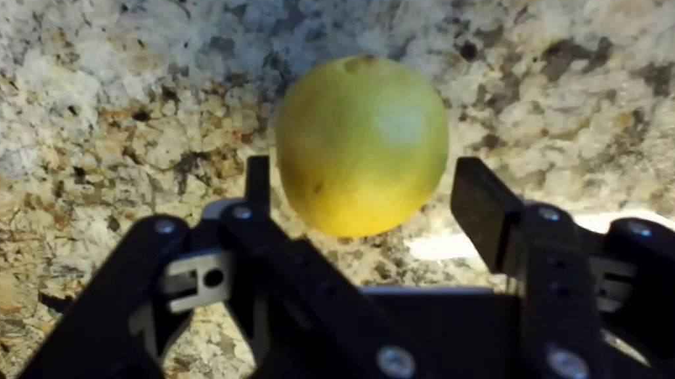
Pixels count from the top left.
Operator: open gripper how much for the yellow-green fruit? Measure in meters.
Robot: Around 0.052 metres
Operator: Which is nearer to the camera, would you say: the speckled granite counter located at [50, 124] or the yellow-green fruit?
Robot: The yellow-green fruit
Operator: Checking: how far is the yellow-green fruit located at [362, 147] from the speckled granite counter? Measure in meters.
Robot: Around 0.153 metres
